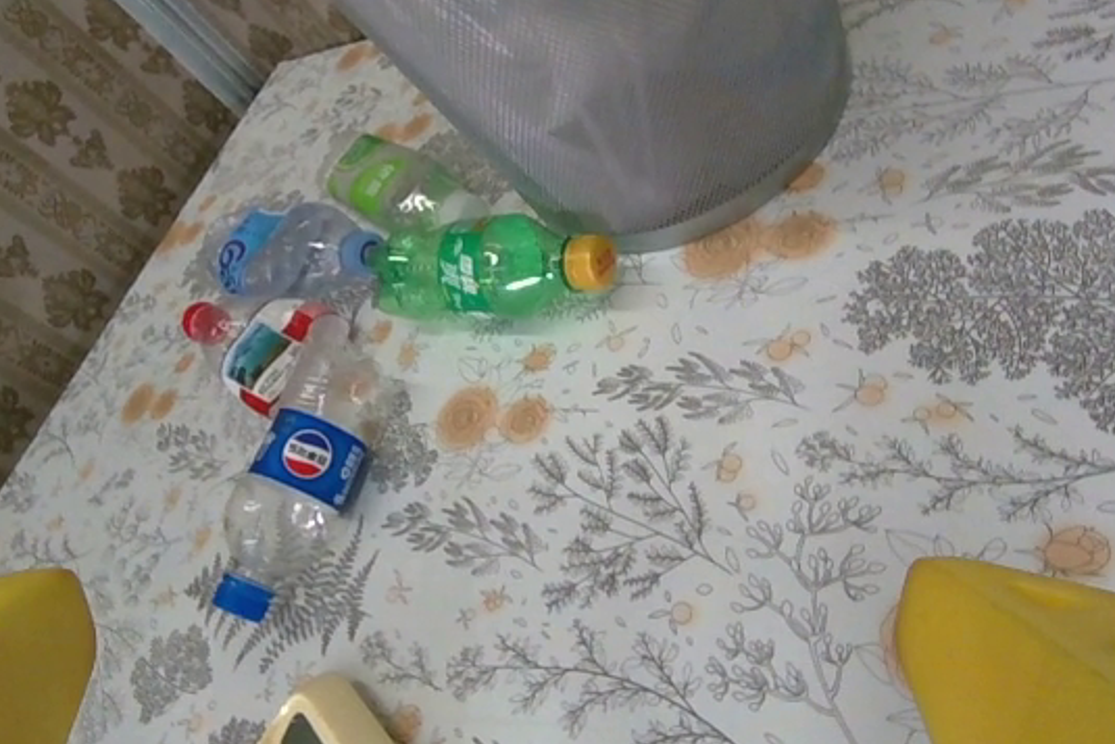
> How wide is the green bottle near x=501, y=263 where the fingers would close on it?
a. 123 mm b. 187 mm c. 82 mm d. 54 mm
d. 54 mm
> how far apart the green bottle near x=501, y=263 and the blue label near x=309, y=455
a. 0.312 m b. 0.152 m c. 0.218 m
b. 0.152 m
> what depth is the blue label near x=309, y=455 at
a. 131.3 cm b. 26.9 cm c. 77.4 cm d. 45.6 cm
d. 45.6 cm
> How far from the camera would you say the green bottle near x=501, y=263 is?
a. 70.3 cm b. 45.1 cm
b. 45.1 cm
